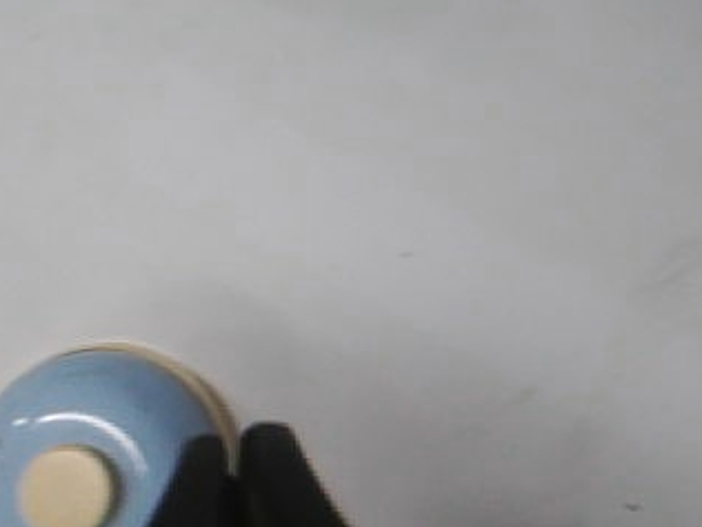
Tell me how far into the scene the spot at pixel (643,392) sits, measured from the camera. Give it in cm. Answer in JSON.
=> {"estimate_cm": 27.2}
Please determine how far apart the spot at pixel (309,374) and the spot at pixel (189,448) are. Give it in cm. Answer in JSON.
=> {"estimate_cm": 15.8}
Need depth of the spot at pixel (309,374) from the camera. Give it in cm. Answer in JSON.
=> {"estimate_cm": 26.8}
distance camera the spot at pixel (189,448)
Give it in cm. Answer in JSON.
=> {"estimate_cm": 11.0}
